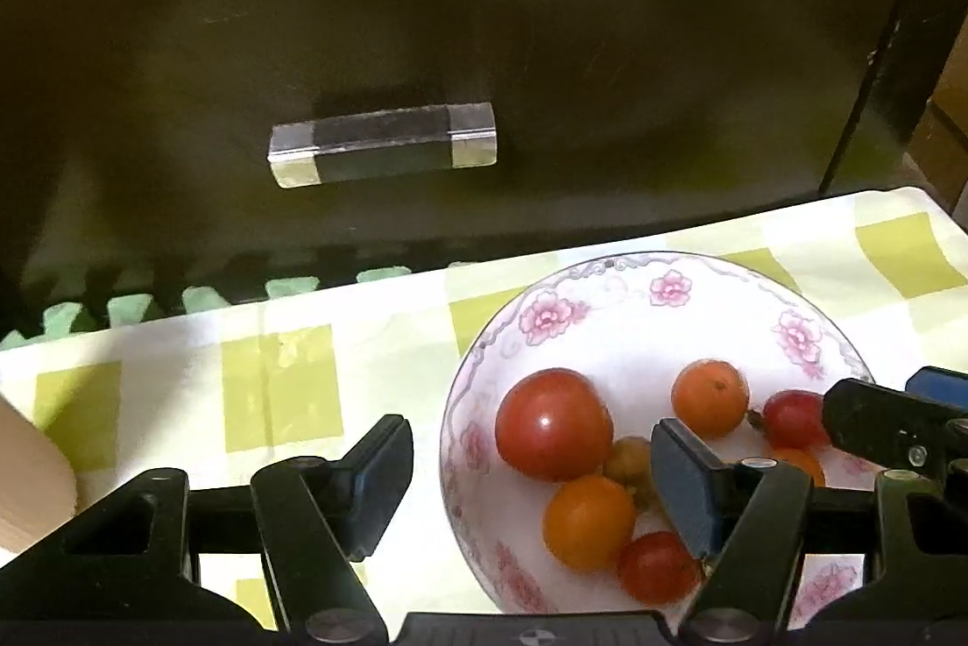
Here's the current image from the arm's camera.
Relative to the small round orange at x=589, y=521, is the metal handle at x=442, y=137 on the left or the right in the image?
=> left
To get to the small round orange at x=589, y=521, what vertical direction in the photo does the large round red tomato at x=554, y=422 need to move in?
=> down
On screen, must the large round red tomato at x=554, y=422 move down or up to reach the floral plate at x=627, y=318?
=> up
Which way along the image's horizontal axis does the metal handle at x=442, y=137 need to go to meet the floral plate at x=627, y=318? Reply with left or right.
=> right
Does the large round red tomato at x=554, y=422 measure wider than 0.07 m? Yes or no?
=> no
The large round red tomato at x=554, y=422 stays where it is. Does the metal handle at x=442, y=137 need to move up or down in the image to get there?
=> down
